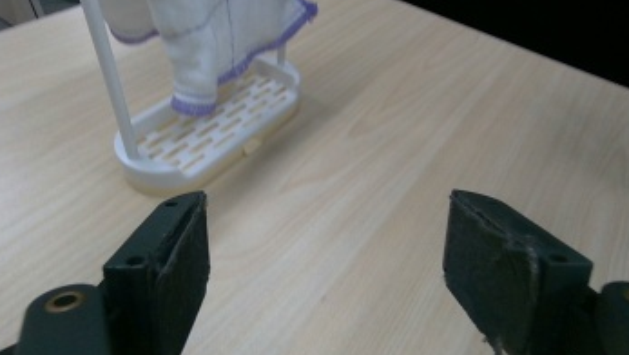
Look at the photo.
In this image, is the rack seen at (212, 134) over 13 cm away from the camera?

yes

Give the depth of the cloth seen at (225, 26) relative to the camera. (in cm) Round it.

About 21 cm.

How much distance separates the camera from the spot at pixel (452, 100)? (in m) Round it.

Close to 0.39 m.

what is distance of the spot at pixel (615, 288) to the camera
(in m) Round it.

0.07 m.

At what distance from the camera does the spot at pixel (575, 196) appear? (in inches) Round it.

It's roughly 12 in from the lens.

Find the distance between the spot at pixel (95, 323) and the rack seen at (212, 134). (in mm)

Somewhere around 246 mm.

